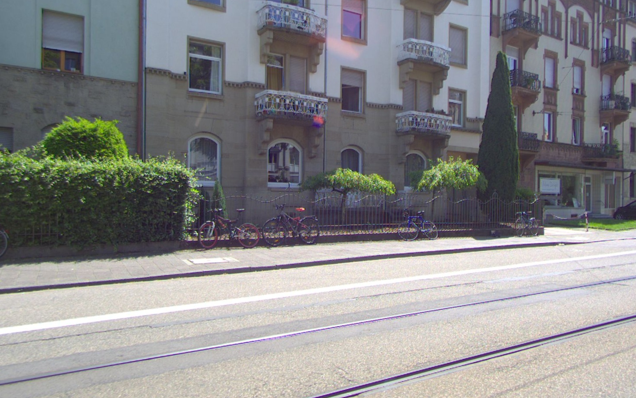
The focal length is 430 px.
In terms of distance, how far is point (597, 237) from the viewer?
1669cm

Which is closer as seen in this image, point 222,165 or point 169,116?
point 169,116

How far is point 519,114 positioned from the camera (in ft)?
92.2

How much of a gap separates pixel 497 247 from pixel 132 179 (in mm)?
10177

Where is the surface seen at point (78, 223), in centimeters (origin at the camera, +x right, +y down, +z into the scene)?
(-540, 53, 934)

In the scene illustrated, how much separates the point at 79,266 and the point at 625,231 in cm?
2203

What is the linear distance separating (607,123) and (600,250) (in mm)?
27073

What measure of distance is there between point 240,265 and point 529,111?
2621cm

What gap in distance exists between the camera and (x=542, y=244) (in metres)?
14.1

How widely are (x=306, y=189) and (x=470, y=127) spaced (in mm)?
11554

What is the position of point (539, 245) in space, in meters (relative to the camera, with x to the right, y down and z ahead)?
(6.79, 1.38, 13.63)

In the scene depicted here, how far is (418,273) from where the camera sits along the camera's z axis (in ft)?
27.0

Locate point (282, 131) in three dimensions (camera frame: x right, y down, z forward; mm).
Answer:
(-1538, -2794, 18449)

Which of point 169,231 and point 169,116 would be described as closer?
point 169,231

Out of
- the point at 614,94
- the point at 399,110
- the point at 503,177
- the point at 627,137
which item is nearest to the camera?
the point at 503,177

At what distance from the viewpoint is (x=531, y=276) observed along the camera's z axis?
8161 mm

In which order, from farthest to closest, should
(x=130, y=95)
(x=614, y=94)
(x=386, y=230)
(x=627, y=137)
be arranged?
1. (x=627, y=137)
2. (x=614, y=94)
3. (x=130, y=95)
4. (x=386, y=230)

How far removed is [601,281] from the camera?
7.77 metres

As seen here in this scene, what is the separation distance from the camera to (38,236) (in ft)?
29.5

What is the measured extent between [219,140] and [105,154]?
716 centimetres

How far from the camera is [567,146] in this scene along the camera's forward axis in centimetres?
3123

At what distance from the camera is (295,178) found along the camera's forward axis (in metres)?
19.1

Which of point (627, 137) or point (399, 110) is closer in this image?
point (399, 110)
